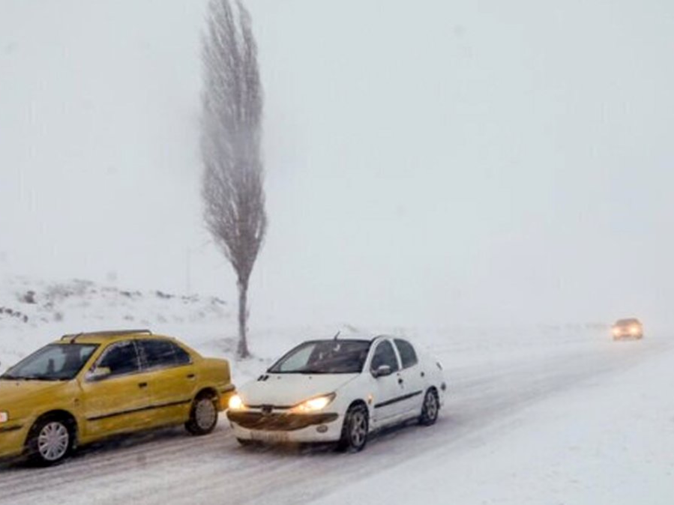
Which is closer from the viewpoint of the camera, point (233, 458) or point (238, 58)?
point (233, 458)

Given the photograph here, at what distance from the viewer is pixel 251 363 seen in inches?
904

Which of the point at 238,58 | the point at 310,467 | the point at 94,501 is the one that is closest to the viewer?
the point at 94,501

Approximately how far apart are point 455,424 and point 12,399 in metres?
6.38

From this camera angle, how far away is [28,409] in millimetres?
8910

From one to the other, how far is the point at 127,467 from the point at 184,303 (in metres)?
27.1

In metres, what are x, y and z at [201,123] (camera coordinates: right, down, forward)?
(-4.15, -3.95, 23.77)

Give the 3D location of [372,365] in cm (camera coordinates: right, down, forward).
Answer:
(49, 154, 1054)

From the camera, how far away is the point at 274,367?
1097 centimetres

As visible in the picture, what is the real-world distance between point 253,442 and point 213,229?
557 inches

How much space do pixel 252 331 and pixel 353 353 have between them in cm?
2280

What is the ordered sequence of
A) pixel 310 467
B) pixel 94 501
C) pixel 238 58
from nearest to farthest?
1. pixel 94 501
2. pixel 310 467
3. pixel 238 58

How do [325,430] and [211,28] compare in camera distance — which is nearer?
[325,430]

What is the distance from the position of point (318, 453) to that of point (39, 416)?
3.35 metres

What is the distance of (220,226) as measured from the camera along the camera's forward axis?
23.7m

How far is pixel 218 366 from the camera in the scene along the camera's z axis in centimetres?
1181

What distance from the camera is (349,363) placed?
34.6 ft

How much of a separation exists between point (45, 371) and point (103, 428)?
3.61 ft

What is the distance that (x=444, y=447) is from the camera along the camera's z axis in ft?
32.7

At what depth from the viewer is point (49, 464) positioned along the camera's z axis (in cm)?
909

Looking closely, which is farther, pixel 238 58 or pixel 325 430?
pixel 238 58

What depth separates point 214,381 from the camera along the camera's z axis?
1161 centimetres

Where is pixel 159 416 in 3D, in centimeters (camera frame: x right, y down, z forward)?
(-240, 222, 1051)
